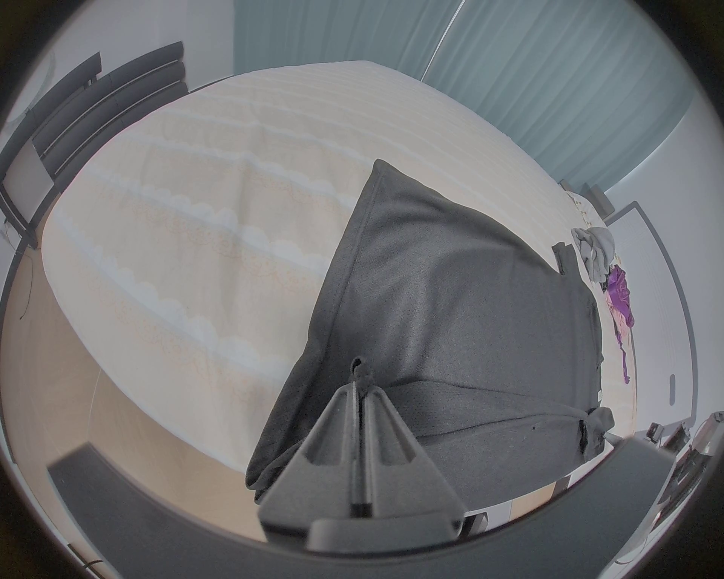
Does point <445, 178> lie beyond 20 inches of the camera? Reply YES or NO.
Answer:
NO
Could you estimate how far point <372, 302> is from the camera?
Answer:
I'd estimate 5.4 inches.
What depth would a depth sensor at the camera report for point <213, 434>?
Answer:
Depth: 3.3 inches.
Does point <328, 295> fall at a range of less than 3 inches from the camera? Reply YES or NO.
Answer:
NO
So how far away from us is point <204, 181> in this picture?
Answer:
Looks like 5.4 inches.
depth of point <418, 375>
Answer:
5.0 inches, roughly.
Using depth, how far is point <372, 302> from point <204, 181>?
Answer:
Estimated: 7.4 inches.
